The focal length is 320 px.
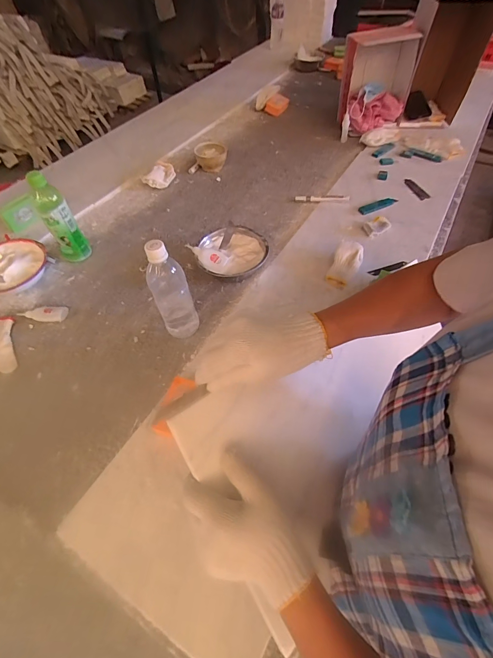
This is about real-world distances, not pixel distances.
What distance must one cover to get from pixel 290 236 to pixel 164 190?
1.356 feet

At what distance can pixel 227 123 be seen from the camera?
3.876ft

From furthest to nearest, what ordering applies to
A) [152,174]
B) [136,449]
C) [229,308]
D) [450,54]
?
[450,54], [152,174], [229,308], [136,449]

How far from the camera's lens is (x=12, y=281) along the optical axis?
68.9 cm

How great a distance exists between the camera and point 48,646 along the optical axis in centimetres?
94.0

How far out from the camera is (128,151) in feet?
3.714

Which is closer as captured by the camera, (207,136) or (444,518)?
(444,518)

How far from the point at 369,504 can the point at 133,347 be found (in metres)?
0.498

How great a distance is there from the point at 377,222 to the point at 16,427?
34.06 inches

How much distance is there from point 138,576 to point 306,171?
1025mm

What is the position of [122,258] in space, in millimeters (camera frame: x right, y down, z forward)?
(-296, -170, 771)

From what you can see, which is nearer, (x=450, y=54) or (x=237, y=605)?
(x=237, y=605)

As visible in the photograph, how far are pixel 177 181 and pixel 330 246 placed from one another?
0.507 m

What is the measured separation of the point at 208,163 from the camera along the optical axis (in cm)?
96.6

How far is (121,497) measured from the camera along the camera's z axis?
0.463 meters

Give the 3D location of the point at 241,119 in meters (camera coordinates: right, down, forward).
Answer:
(-0.019, -0.781, 1.200)

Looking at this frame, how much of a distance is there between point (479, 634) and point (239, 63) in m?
2.019

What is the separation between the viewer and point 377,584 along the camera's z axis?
0.681ft

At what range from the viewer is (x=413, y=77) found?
1056 millimetres

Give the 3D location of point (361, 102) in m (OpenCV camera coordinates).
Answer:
(0.383, -0.752, 1.072)

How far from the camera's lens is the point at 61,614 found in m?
0.995

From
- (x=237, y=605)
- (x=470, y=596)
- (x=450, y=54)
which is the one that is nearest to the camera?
(x=470, y=596)

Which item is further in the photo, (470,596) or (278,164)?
(278,164)
